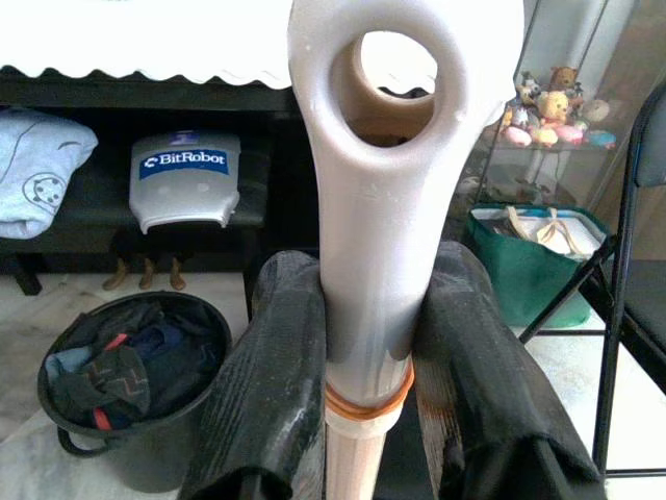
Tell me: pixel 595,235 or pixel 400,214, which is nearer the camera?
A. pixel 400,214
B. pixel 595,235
A. pixel 400,214
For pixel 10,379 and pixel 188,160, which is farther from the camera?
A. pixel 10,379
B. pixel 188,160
A. pixel 10,379
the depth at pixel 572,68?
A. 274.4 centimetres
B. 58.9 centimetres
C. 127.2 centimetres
C. 127.2 centimetres
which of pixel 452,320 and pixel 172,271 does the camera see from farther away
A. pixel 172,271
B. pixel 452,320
A. pixel 172,271
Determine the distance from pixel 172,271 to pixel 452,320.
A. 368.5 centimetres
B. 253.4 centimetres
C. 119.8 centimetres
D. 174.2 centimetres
C. 119.8 centimetres
